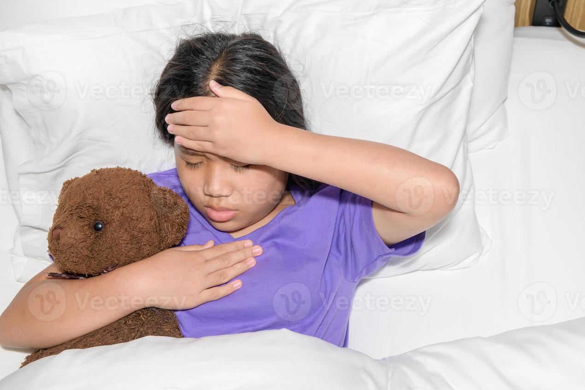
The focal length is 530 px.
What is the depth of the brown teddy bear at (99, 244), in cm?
82.0
